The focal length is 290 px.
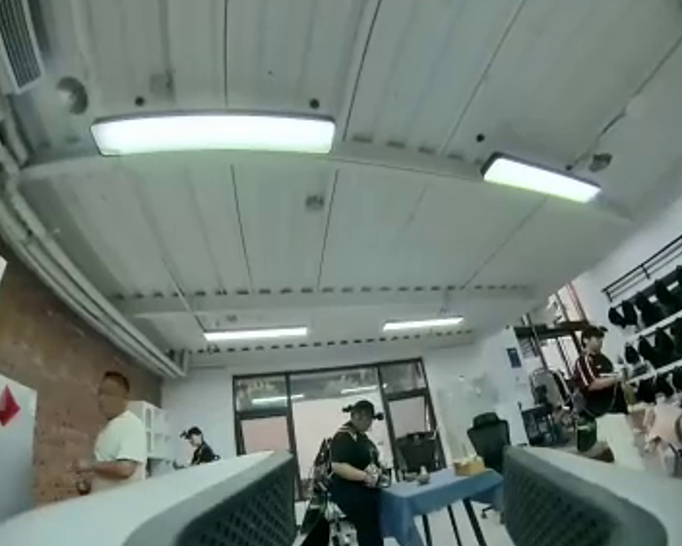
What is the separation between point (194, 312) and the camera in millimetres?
3195

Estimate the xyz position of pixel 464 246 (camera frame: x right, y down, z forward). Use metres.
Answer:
(1.340, -0.314, 3.039)

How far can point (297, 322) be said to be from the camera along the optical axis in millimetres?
4117

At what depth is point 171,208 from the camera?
222.4 centimetres

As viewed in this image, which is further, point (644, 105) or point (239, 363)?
point (239, 363)

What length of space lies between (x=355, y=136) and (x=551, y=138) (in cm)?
155.5

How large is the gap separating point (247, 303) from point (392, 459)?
10.721 feet

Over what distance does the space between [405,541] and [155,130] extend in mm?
2669

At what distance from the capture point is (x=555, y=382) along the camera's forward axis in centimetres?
443.5

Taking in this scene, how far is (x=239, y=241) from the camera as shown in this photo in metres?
2.64

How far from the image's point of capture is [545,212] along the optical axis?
258.9 cm

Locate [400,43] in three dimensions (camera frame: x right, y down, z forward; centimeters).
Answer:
(26.5, -128.6, 141.3)

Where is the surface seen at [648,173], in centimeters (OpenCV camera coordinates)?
(320.8, -123.9, 205.6)

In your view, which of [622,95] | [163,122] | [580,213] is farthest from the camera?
[580,213]

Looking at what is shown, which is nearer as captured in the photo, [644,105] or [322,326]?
[644,105]

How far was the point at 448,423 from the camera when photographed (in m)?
4.28

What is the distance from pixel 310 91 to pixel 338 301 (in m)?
2.36

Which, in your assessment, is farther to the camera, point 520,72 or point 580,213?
point 580,213

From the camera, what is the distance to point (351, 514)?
1826mm

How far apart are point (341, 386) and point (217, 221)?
3.35m

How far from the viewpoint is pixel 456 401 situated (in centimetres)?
443.8

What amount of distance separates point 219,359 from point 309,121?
4219 millimetres

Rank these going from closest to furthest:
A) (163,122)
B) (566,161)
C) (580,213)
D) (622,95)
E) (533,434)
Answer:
(163,122) < (622,95) < (566,161) < (580,213) < (533,434)
